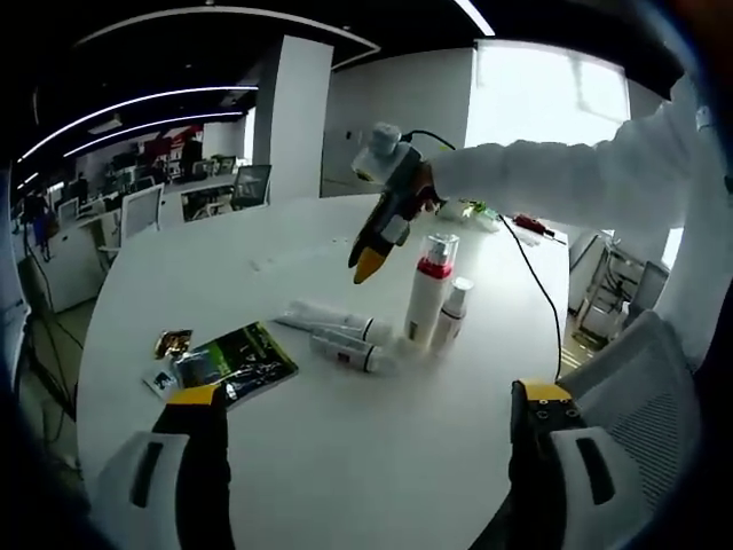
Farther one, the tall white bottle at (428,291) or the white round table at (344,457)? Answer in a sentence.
Between the tall white bottle at (428,291) and the white round table at (344,457), the more distant from the lens is the tall white bottle.
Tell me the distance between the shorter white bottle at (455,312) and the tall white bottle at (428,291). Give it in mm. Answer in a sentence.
The real-world distance between the shorter white bottle at (455,312) and the tall white bottle at (428,291) is approximately 42 millimetres.
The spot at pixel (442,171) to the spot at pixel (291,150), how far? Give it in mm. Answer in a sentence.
A string stretched from the spot at pixel (442,171) to the spot at pixel (291,150) would measure 2862 millimetres.
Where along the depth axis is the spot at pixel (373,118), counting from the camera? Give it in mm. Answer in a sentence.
Along the camera's viewing axis, the spot at pixel (373,118) is 2871 millimetres out.
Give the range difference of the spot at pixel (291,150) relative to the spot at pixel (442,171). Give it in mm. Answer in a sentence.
The difference in camera distance, the spot at pixel (291,150) minus the spot at pixel (442,171), is 2275 millimetres.
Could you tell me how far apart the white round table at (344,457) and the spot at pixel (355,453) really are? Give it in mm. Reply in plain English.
Straight-line distance, the white round table at (344,457) to the spot at pixel (355,453): 13 millimetres.
